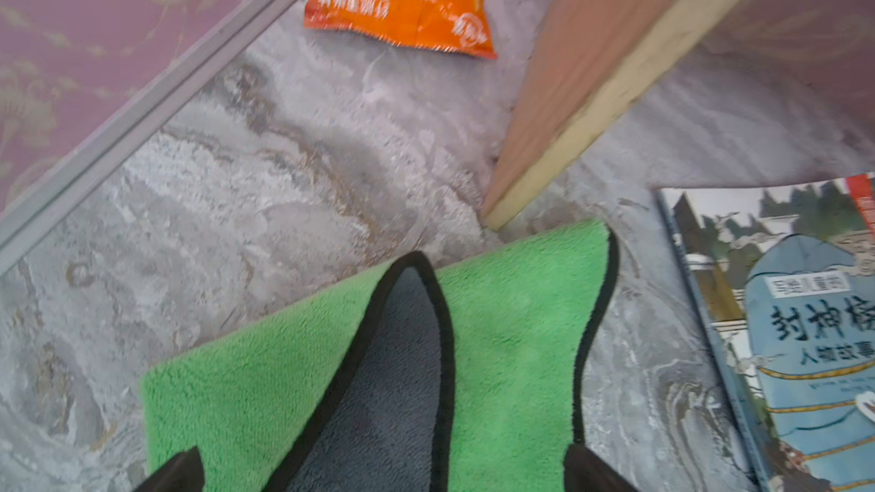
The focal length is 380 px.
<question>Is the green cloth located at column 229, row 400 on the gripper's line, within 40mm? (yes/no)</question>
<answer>no</answer>
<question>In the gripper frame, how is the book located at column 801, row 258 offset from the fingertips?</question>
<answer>right: 0.28m, down: 0.03m, forward: 0.16m</answer>
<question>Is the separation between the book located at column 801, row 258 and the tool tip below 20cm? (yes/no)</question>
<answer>no</answer>
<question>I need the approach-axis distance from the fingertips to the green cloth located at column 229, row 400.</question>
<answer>about 0.05m</answer>
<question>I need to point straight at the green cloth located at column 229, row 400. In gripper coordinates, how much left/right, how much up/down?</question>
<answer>left: 0.06m, down: 0.03m</answer>
